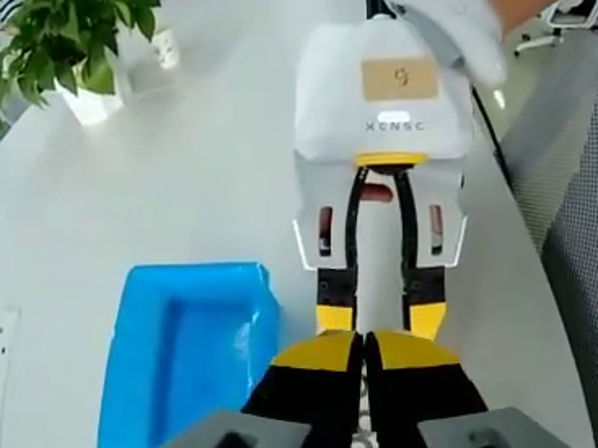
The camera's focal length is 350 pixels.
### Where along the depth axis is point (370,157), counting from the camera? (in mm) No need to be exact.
143 millimetres

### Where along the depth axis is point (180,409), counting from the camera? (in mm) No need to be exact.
230 millimetres

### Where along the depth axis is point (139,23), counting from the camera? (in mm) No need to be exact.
474 millimetres

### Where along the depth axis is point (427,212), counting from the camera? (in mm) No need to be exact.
169 millimetres

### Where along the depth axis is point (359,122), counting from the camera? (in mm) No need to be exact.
137 millimetres

